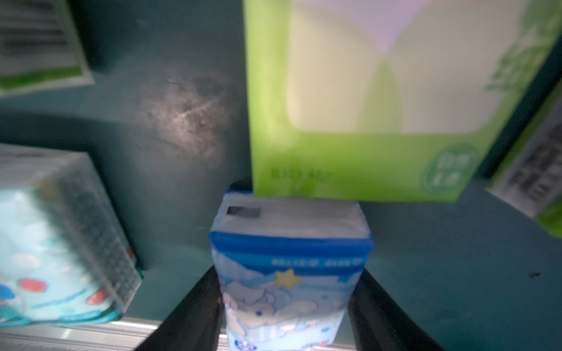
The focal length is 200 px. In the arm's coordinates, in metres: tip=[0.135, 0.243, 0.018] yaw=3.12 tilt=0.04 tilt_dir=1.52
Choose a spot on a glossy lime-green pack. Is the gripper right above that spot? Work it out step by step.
Glossy lime-green pack: pixel (364, 91)
Where the gripper would land: (290, 284)
Error right in the picture: about 0.012 m
Error up in the picture: about 0.083 m
Picture right, in the arm's axes = (cos(yaw), sin(yaw)) = (cos(3.12), sin(3.12)) = (-1.000, 0.022)
Picture up, in the arm's axes = (-sin(yaw), cos(yaw)) = (-0.022, -1.000)
Move = error right * picture right + error up * picture up = 0.012 * (-1.000, 0.022) + 0.083 * (-0.022, -1.000) = (-0.014, -0.083) m
New position = tip + move = (0.135, 0.243) + (-0.014, -0.083) = (0.121, 0.160) m
Distance to move = sqrt((-0.014)^2 + (-0.083)^2) = 0.084 m
Lined up (within 0.02 m)? 0.084 >= 0.02, so no
